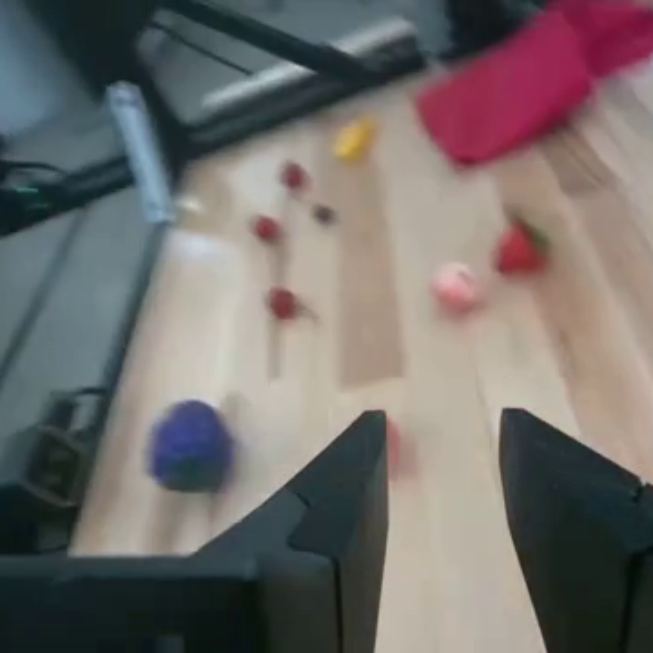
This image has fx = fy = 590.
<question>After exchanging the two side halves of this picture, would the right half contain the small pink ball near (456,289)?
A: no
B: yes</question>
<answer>A</answer>
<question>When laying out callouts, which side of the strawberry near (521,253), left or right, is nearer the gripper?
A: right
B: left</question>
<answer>B</answer>
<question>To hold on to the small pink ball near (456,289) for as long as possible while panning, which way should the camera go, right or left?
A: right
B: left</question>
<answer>A</answer>
